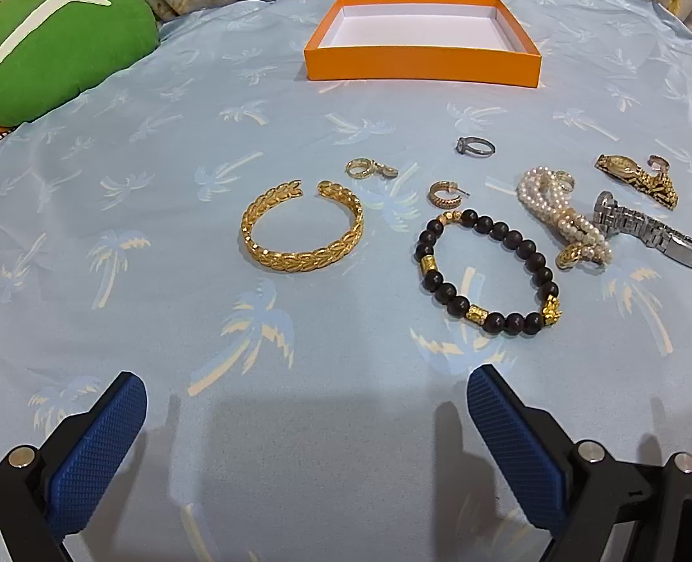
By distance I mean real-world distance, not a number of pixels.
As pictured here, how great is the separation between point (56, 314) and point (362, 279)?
16.0 centimetres

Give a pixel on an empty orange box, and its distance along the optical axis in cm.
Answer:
[422, 65], 28.7 cm

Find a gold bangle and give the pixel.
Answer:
(302, 236)

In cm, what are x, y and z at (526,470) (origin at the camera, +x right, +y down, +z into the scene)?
(4.3, 4.4, 7.7)

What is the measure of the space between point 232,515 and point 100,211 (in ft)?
0.69

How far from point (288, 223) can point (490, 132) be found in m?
0.15

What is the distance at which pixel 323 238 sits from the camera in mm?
185

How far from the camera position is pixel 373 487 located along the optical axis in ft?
0.37

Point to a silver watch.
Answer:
(646, 228)

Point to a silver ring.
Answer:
(474, 146)

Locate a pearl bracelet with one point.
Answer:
[563, 215]

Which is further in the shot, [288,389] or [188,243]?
[188,243]

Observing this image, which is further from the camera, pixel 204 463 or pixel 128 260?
pixel 128 260

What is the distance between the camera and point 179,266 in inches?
7.15

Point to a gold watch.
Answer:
[637, 178]

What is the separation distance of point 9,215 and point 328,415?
12.20 inches

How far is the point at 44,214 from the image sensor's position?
229 mm

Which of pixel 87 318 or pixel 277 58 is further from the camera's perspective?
pixel 277 58

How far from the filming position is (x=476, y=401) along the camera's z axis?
0.364 feet

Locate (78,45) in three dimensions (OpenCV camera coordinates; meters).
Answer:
(-0.380, -0.340, 0.394)

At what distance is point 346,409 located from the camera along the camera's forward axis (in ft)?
0.43

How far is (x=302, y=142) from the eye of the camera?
0.803 feet

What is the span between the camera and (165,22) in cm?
52.2
